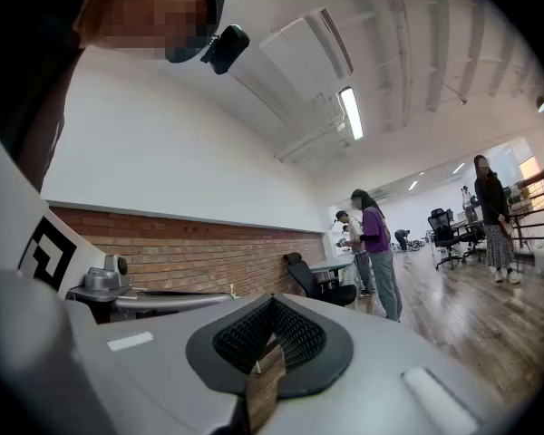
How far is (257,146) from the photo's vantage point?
1951 millimetres

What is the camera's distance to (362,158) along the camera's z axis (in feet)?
9.390

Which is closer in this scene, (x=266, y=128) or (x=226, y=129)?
(x=226, y=129)

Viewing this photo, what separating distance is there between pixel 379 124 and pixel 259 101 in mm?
2749

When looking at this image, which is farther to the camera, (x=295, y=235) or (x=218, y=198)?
(x=295, y=235)

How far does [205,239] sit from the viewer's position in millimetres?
1071

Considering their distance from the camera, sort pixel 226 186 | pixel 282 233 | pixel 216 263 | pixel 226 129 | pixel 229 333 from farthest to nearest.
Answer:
pixel 282 233, pixel 226 129, pixel 226 186, pixel 216 263, pixel 229 333

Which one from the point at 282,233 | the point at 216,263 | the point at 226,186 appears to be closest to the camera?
the point at 216,263

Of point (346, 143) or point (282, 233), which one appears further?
point (346, 143)

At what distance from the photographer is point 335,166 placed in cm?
327.3

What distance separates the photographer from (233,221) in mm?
1203

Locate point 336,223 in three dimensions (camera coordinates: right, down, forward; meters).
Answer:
(1.793, 0.154, 3.576)

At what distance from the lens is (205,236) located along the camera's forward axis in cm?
108.5

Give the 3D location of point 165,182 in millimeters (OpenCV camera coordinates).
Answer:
(-736, -248, 805)

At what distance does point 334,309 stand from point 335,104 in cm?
236.0

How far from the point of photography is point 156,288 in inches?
26.25

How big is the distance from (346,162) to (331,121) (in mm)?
1700

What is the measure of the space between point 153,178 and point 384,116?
4.017 meters

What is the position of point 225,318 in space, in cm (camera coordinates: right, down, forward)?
(-2.7, 5.8, 6.5)

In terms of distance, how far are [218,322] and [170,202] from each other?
100.5 cm

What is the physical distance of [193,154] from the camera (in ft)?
3.436

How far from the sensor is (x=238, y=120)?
1.786m

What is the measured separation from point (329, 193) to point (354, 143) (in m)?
1.460
